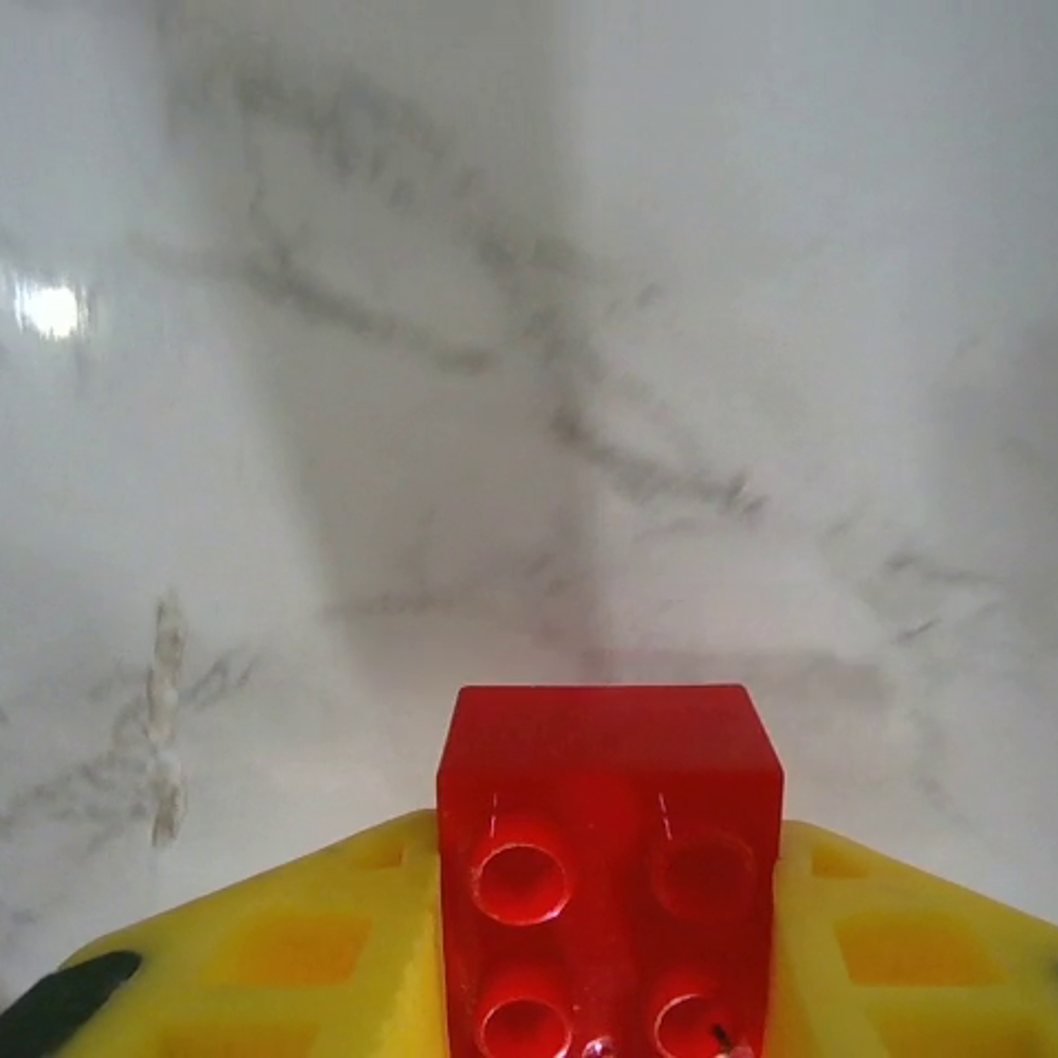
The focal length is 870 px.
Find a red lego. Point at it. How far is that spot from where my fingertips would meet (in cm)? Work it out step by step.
Where the fingertips would meet: at (606, 871), depth ≈ 9.3 cm
Red lego: at (609, 814), depth ≈ 7.7 cm
Forward = object depth - fingertip depth = 7.7 - 9.3 = -1.6 cm
Right of the fingertips ≈ 0.0 cm
Down from the fingertips ≈ -1.1 cm
Total distance = √(forward² + right² + down²) = √((-1.6)² + 0.0² + (-1.1)²) = 1.9 cm
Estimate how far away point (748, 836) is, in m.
0.08
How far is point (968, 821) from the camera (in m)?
0.12
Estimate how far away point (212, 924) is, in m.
0.07
